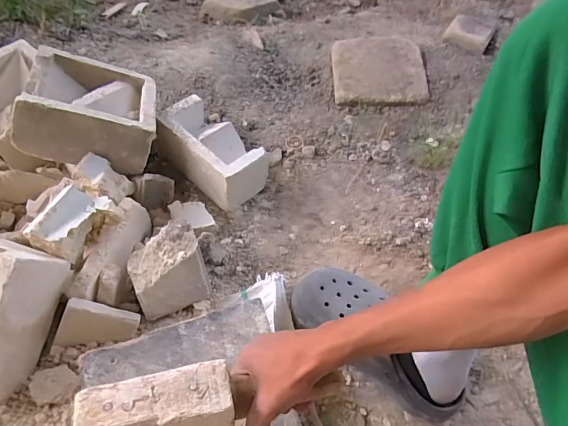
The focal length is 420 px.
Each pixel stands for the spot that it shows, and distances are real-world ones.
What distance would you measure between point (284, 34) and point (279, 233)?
0.637 metres

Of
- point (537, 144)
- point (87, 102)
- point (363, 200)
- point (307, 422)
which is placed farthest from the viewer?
point (363, 200)

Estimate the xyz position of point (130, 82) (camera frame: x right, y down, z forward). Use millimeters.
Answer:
(-280, -237, 773)

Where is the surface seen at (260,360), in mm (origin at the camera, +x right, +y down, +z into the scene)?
(-24, 147, 423)

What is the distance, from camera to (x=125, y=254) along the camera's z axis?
2.143 ft

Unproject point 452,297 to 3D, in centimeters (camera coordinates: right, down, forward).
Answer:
(14.1, 7.1, 35.6)

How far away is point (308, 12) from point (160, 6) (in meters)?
0.506

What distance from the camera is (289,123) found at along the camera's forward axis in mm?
892

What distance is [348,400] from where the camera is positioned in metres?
0.600

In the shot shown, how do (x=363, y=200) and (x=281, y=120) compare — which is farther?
(x=281, y=120)

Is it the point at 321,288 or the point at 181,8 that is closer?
the point at 321,288

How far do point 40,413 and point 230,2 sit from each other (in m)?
1.234

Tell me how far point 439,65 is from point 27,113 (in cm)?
83.3

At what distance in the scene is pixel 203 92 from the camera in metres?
0.907

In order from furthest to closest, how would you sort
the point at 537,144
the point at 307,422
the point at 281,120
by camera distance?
the point at 281,120 > the point at 307,422 > the point at 537,144

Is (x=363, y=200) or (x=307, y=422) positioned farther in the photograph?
(x=363, y=200)

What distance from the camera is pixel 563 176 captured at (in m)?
0.350

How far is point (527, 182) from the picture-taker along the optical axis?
14.35 inches

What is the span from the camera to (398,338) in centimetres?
37.5

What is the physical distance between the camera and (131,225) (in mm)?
665

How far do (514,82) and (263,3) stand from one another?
3.949 ft

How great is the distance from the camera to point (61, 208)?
0.600 metres

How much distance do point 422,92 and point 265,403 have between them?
2.455 feet
